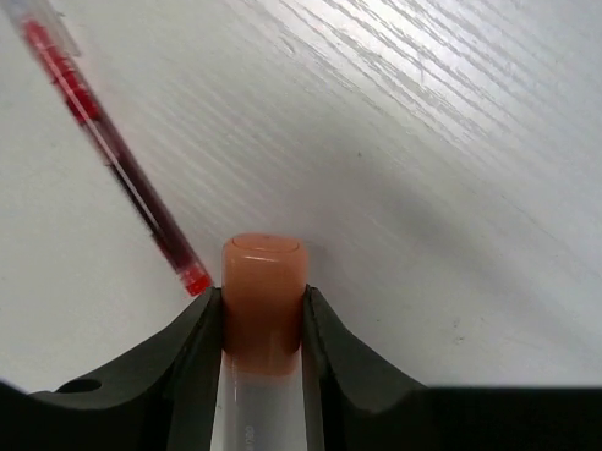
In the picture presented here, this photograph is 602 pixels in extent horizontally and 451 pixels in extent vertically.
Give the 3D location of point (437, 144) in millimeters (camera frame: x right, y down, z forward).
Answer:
(47, -27, 167)

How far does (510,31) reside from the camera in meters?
0.156

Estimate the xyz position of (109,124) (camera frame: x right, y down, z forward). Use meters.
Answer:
(-0.071, -0.038, 0.176)

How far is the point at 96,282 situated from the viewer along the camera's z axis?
19.4cm

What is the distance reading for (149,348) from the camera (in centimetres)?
9.2

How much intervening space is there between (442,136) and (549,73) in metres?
0.038

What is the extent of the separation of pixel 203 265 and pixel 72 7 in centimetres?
10.4

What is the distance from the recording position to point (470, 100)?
16.2 cm

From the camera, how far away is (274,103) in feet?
0.556

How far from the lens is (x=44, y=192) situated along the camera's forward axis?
18.7 cm

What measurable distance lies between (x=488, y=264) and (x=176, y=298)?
12.0cm

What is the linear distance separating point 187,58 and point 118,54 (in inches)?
1.03

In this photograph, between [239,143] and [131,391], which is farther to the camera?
[239,143]

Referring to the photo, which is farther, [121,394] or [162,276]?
[162,276]

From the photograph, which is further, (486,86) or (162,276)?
(162,276)

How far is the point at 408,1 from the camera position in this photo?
15.8cm

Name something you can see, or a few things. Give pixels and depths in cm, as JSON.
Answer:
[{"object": "orange cap", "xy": [263, 293], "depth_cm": 12.8}, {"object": "red pen", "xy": [100, 128], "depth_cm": 17.3}]

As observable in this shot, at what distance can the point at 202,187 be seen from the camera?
0.588 feet
